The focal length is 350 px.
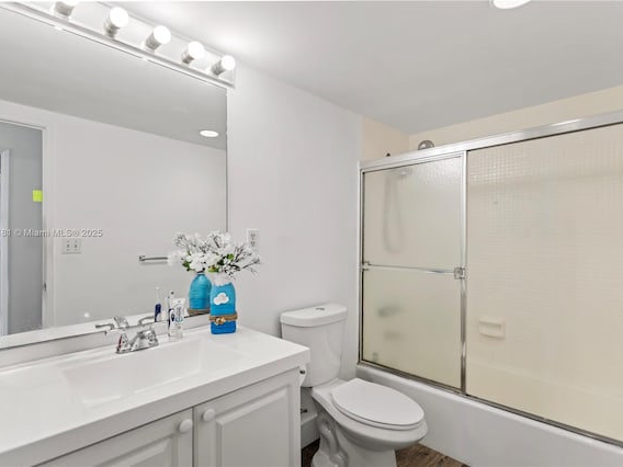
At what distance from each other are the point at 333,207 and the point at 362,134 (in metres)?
0.65

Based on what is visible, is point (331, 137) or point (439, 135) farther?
point (439, 135)

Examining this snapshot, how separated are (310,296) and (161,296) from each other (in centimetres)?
93

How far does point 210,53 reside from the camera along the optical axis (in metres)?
1.72

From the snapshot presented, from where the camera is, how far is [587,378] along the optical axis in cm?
194

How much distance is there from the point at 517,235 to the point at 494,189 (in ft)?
1.01

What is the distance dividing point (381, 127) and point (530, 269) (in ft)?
4.84

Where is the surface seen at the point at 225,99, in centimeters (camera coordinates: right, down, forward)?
(-45, -70, 179)

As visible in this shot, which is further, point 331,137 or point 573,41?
point 331,137

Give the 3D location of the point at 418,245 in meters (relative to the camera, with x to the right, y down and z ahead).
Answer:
(0.72, 0.08, 2.32)

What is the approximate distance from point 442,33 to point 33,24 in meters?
1.64

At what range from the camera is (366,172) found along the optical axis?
2573 millimetres

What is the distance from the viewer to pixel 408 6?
1.38 metres

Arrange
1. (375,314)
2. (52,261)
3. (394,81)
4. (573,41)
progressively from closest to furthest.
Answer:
(52,261)
(573,41)
(394,81)
(375,314)

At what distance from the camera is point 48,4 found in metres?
1.28

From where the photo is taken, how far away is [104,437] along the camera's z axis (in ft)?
2.87

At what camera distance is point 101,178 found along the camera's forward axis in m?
1.39

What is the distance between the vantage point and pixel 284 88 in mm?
2055

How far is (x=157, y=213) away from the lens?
1559 mm

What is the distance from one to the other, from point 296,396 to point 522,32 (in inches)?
73.0

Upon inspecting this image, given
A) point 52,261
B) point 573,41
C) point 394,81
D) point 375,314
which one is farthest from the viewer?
point 375,314

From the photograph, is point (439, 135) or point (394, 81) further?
point (439, 135)

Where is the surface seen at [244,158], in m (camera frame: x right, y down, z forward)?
(-0.36, -0.40, 1.86)
